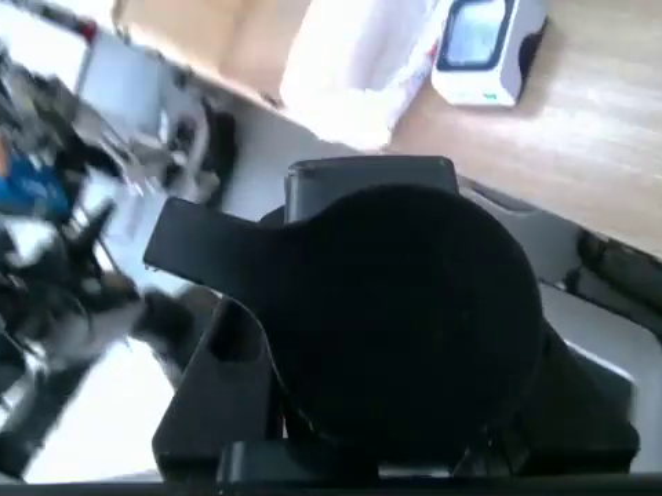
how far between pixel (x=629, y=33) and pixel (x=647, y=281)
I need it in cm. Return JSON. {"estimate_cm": 74.0}
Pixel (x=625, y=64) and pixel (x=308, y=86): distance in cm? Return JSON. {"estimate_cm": 38.0}
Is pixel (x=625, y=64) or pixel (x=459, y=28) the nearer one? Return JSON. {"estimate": "pixel (x=625, y=64)"}
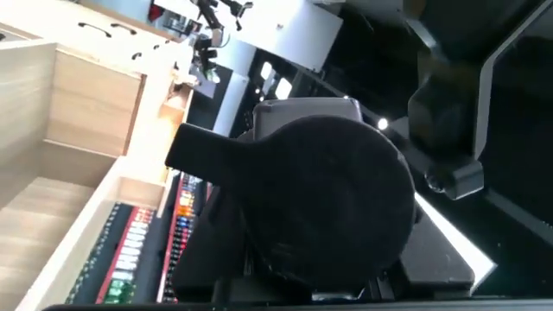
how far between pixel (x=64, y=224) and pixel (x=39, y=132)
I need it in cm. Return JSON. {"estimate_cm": 33.5}
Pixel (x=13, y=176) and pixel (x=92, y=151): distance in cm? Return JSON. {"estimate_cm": 22.8}
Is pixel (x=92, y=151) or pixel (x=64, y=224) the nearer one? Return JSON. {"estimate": "pixel (x=64, y=224)"}
